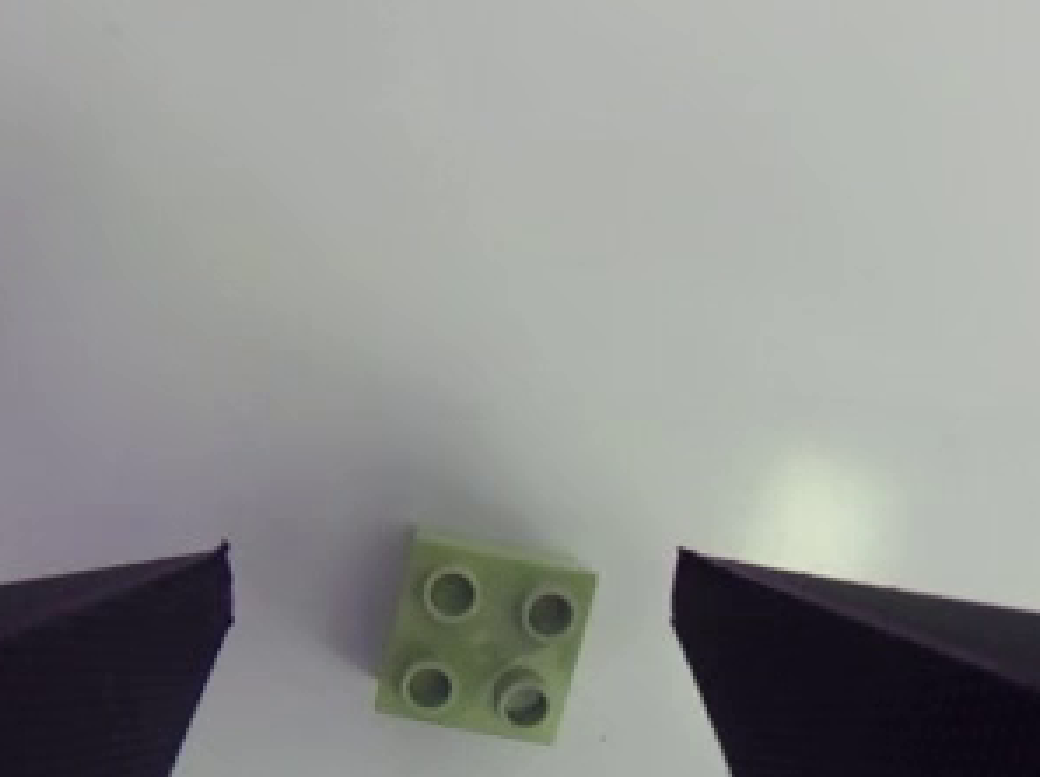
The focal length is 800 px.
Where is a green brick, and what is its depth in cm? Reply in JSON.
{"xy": [505, 663], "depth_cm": 12.8}
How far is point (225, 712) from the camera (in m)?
0.140
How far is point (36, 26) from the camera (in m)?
0.152
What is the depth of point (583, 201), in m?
0.153
